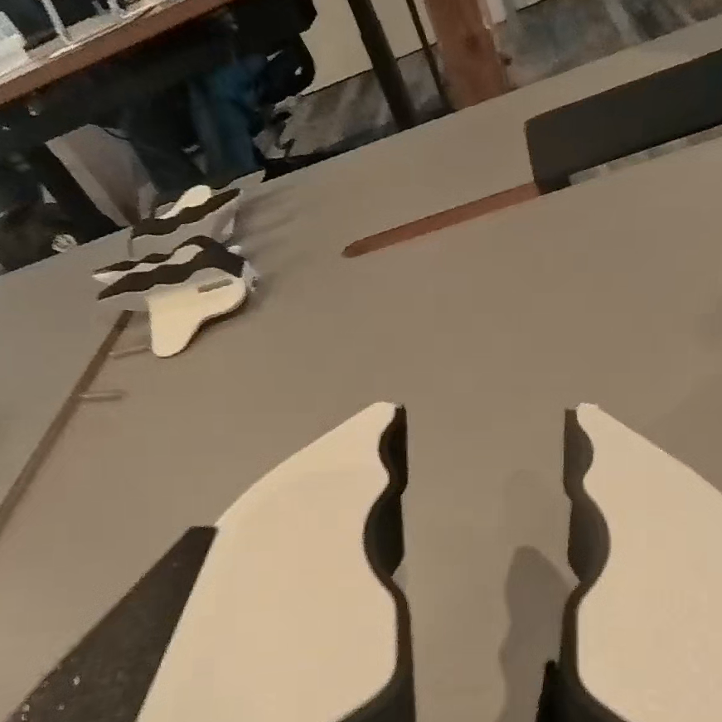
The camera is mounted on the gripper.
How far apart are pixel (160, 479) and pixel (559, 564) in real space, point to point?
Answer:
193 mm
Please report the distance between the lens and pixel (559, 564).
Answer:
184 mm
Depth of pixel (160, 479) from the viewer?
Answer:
312 mm
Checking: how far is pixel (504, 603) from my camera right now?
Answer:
182 mm
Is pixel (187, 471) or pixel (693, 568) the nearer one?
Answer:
Pixel (693, 568)
